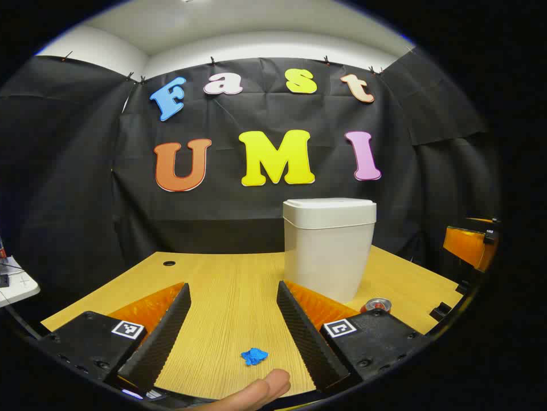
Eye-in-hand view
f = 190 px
**Say the depth of the white bin at 329,246.
(1) 0.344 m
(2) 0.188 m**
(1) 0.344 m

**Which one is less deep in the scene, the surface at 382,266 or the wooden desk at 216,285?
(1) the surface at 382,266
(2) the wooden desk at 216,285**
(2) the wooden desk at 216,285

**What is the distance between the camera and the surface at 212,149?
(1) 0.777 m
(2) 0.416 m
(3) 1.452 m
(4) 0.223 m**
(1) 0.777 m

**How far do you reckon the surface at 319,105 is from the wooden desk at 216,285?
(1) 9.458 m
(2) 4.580 m
(3) 2.218 m
(4) 1.074 m**
(4) 1.074 m

**Which has the lower depth value, the surface at 319,105 or the surface at 129,194?
(1) the surface at 319,105
(2) the surface at 129,194**
(2) the surface at 129,194

**At what distance from the camera does the surface at 177,164 appear?
(1) 1.326 m
(2) 0.737 m**
(2) 0.737 m

